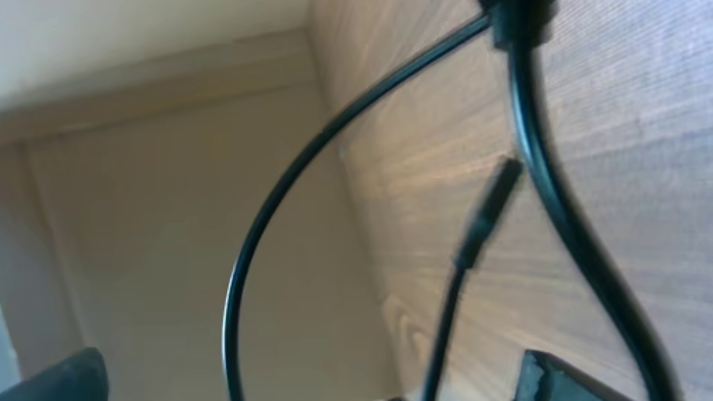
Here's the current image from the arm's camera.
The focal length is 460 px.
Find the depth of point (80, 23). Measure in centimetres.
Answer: 67.5 centimetres
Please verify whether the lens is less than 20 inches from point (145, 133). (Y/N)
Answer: N
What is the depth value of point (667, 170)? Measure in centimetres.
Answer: 21.9 centimetres
